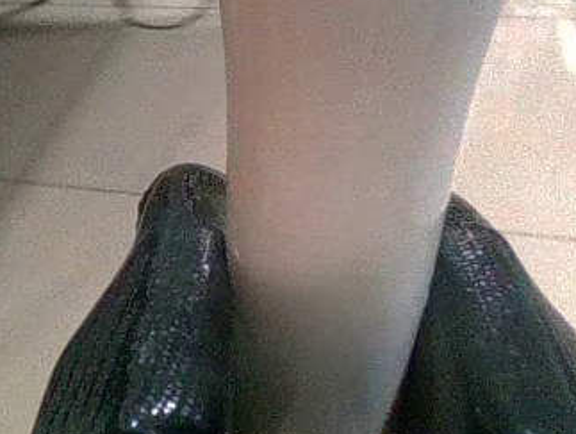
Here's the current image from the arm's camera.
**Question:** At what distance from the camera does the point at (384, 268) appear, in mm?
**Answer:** Roughly 64 mm.

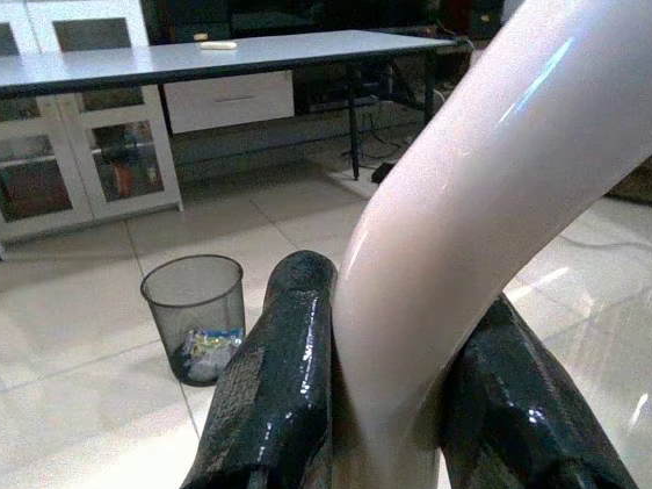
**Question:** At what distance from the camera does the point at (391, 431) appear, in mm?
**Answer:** Roughly 67 mm.

